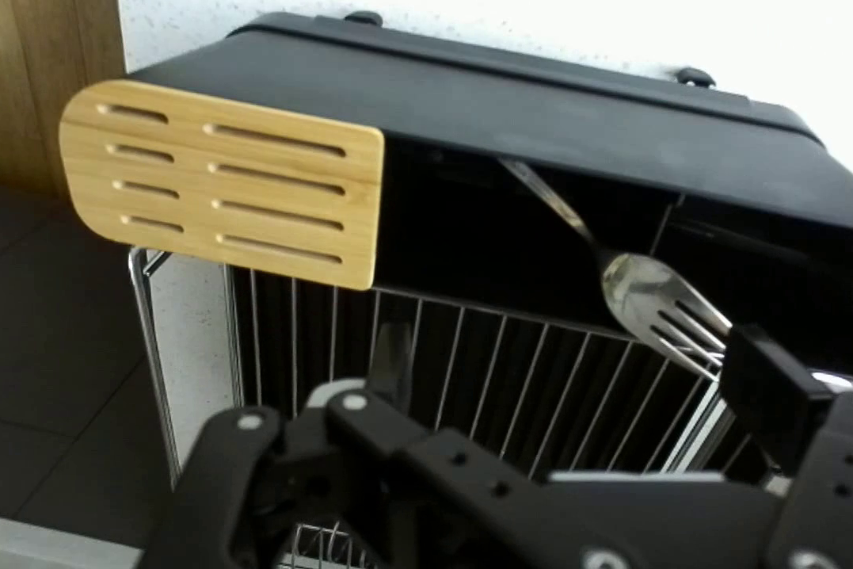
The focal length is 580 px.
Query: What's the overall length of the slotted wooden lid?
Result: 109 mm
